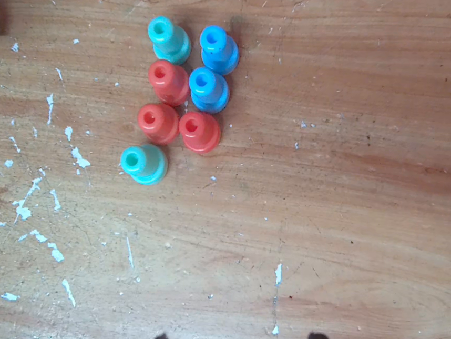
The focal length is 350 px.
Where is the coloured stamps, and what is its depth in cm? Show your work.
Pixel: (179, 95)
Endpoints: (168, 61), (168, 104)
Span in the image = 104 - 61 = 43 px
Actual span: about 2.8 cm
Depth = focal length * actual span / span in the image = 350 * 2.8 / 43 = 22.8 cm
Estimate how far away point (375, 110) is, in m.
0.242
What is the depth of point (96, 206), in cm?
25.6
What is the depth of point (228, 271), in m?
0.241
